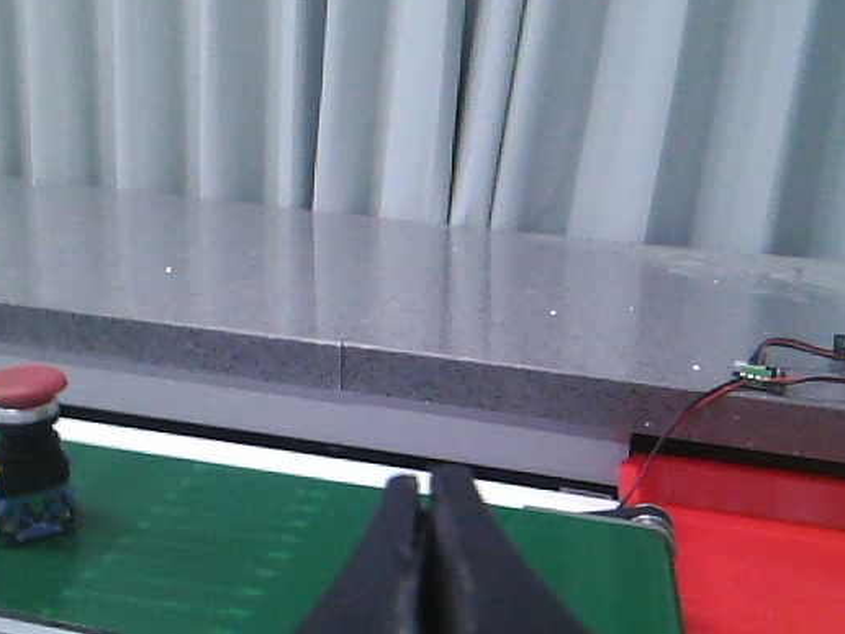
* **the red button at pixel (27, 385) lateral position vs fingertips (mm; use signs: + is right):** -182
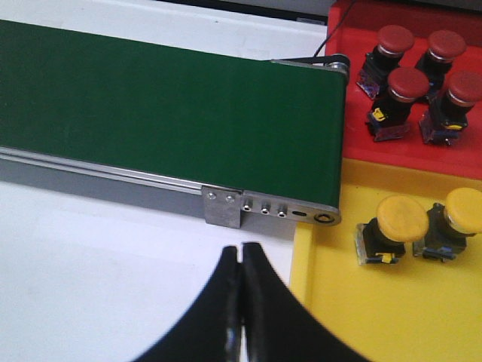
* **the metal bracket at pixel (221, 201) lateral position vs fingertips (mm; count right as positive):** -19
